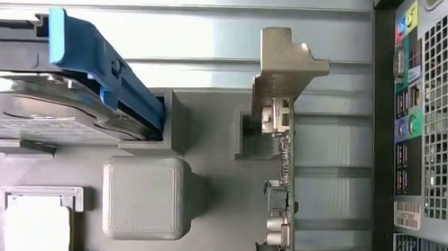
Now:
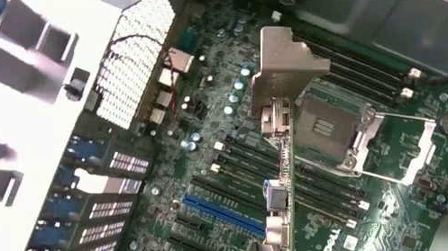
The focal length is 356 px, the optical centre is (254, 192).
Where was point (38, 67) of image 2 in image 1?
[208, 172]
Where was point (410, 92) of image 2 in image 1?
out of view
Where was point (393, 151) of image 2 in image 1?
out of view
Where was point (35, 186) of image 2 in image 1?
out of view
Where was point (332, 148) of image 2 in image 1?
out of view
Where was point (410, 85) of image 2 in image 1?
out of view
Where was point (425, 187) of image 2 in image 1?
out of view
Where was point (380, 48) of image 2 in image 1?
out of view
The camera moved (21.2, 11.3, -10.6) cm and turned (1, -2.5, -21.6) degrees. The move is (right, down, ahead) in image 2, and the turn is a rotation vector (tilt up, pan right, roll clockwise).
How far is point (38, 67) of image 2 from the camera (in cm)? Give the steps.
In image 1: (208, 172)
Lens distortion: small
With the camera's turn undone = (208, 172) rotated by (-1, 2.5, 21.6) degrees = (233, 166)
Parallax in x = 233 − 38 = 195 px
Pixels from centre = 233 − 254 = -21 px
Depth = (focal length × move right − pixels from centre × move ahead) ÷ parallax = (356 × 21.2 − (-21) × (-10.6)) ÷ 195 = (7547.2 − 222.6) ÷ 195 = 7324.6 ÷ 195 = 37.6 cm
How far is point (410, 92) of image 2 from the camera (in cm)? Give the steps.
In image 1: out of view, so can't triangulate
Estimated depth ≈ 33.1 cm
